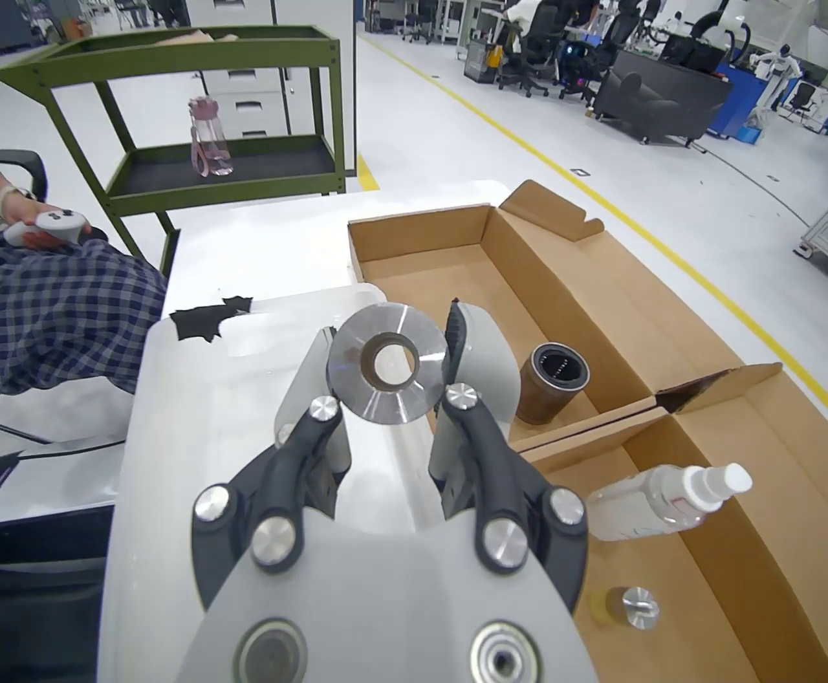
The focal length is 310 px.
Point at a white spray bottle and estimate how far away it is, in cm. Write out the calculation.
Position in the image: (666, 502)
Opposite edges: (664, 464), (675, 533)
Size in the image = sqrt((675 - 664)^2 + (533 - 464)^2) = 70 px
True size: about 4.2 cm
Depth = focal length * true size / size in the image = 310 * 4.2 / 70 = 18.6 cm
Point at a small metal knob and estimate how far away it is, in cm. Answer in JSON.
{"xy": [632, 607], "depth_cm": 18.3}
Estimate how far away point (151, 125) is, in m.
2.182
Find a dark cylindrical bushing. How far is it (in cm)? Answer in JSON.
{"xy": [553, 381], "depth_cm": 26.2}
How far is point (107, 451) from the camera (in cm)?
48.2
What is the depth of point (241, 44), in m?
0.642
